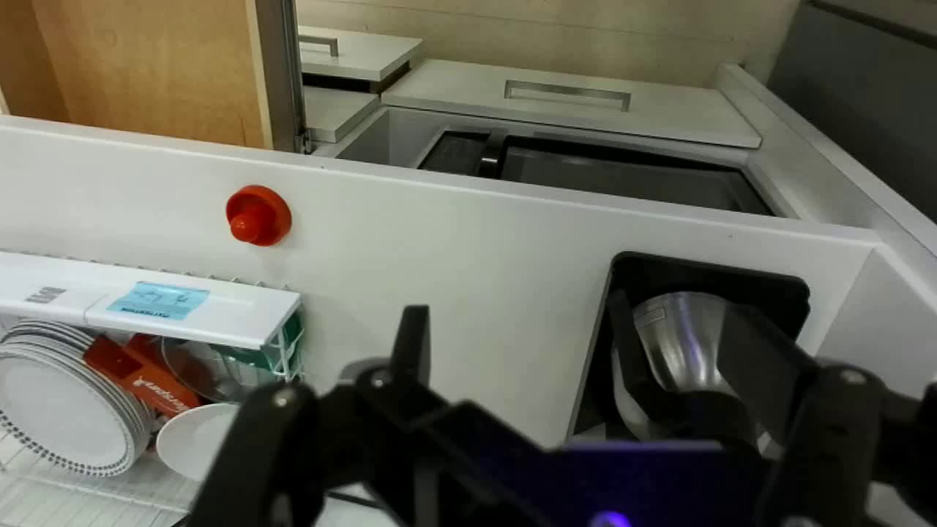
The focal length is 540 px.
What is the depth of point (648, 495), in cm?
8.5
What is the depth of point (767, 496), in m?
0.074
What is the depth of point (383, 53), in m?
1.168
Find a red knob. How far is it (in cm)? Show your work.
Pixel: (258, 209)
Opposite edges: (226, 215), (290, 215)
Size in the image = 290 - 226 = 64 px
True size ≈ 7.7 cm
Depth = focal length × true size / size in the image = 540 × 7.7 / 64 = 65.0 cm
